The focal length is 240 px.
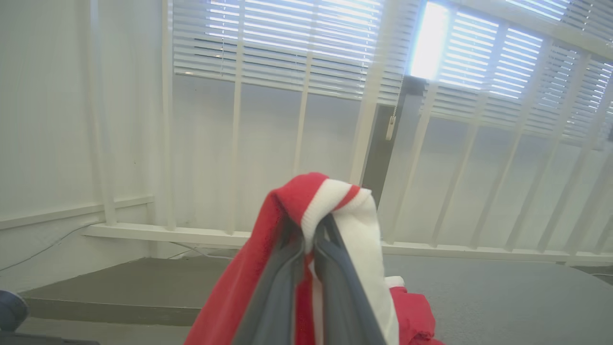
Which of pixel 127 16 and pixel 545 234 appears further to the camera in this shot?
pixel 545 234

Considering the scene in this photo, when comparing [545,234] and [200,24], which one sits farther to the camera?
[545,234]

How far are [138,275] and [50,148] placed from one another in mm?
517

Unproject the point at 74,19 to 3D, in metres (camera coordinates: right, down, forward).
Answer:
(-0.662, -0.491, 0.618)

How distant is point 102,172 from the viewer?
0.78 meters

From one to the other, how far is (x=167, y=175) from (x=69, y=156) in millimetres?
300

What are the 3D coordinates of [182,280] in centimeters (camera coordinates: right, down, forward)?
(-47.3, 34.4, 88.7)

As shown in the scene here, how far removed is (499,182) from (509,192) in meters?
0.10

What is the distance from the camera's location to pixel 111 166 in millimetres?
805

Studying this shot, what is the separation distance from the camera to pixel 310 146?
95.7 cm

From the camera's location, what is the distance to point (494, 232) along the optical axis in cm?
106.6

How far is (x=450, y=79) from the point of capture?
2.686 feet

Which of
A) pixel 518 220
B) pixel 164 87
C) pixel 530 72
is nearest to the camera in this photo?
pixel 164 87

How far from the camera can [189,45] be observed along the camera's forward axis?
2.445 feet

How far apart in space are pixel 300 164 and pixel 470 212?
31.01 inches

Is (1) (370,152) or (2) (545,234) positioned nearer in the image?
(1) (370,152)

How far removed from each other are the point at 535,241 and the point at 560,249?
172 mm

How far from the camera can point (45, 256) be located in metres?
0.72

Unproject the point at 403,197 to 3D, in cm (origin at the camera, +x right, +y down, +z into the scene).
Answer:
(38.7, 2.4, 91.7)

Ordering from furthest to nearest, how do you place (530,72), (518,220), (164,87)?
(518,220)
(530,72)
(164,87)

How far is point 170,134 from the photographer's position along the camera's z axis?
730 mm

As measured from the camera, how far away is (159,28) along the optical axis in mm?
792
